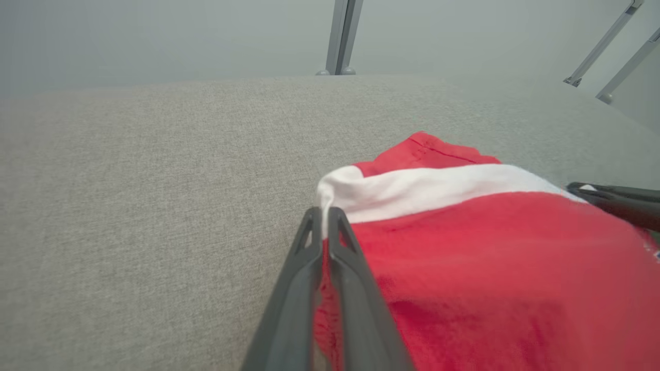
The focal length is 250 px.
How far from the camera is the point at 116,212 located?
0.142 m

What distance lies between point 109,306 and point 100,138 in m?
0.138

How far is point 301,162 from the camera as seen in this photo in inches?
7.43

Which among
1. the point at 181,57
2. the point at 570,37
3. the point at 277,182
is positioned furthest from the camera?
the point at 570,37

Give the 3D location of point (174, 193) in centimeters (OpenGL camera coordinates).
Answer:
(-9.8, 0.2, -15.6)

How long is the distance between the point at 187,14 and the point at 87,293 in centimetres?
50.4

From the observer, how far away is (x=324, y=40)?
557mm

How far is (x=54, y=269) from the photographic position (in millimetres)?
117

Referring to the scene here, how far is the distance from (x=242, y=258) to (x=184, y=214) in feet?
0.152

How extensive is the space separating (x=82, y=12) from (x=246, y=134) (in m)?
0.443

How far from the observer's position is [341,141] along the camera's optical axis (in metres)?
0.212

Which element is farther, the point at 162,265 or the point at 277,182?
the point at 277,182

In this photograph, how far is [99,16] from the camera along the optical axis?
385 millimetres

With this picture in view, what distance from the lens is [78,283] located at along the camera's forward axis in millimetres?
115

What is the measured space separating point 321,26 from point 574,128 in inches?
18.98

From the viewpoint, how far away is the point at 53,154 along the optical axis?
16.6 cm

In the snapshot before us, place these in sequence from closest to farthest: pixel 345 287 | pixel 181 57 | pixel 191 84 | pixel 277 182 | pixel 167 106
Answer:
1. pixel 345 287
2. pixel 277 182
3. pixel 167 106
4. pixel 191 84
5. pixel 181 57

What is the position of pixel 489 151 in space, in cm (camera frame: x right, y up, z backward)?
(14.7, 4.1, -23.4)

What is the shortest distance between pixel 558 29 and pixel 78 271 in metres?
1.190

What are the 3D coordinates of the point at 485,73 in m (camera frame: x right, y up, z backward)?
(0.255, 0.204, -0.413)

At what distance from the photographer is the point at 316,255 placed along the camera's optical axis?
8.1cm

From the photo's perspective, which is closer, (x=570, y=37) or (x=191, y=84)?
(x=191, y=84)

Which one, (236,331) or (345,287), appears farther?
(236,331)
